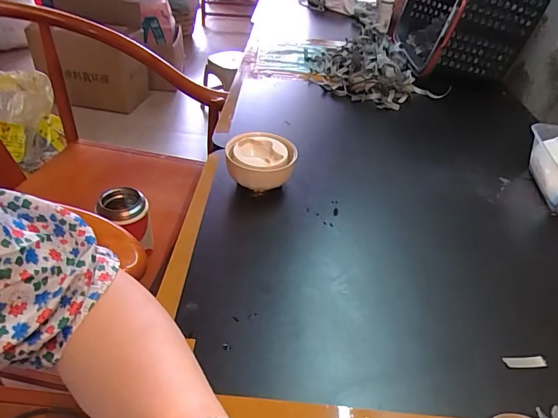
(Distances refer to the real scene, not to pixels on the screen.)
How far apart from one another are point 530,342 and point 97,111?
224.1 centimetres

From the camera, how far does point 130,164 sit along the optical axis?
1.118m

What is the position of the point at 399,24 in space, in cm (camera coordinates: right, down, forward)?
(37.2, -56.8, 125.9)

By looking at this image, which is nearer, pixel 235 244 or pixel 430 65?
pixel 235 244

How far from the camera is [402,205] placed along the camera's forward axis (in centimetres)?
54.2

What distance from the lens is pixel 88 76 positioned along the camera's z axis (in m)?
2.024

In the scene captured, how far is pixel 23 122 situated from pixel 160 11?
1113mm

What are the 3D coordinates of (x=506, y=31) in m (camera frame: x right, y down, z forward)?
(0.481, -0.375, 0.866)

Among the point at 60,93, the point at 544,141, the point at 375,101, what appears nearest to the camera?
the point at 544,141

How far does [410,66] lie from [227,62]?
142.8 cm

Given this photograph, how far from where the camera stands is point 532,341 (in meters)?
0.387

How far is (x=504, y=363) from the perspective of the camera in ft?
1.211

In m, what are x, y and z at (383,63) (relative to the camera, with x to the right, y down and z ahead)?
(0.214, -0.297, 0.837)

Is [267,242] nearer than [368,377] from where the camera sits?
No

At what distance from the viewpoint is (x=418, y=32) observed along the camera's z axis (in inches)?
48.44

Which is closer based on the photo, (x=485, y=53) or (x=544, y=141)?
(x=544, y=141)

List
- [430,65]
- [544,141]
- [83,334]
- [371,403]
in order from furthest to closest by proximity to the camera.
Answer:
1. [430,65]
2. [544,141]
3. [371,403]
4. [83,334]

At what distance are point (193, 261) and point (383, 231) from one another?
0.756 ft

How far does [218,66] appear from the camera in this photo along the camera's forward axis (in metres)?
2.257

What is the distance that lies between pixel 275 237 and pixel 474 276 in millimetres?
220

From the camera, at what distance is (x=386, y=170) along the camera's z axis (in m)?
0.622

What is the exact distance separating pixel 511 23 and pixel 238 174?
73.3 cm

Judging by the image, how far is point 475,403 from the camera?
1.104 ft
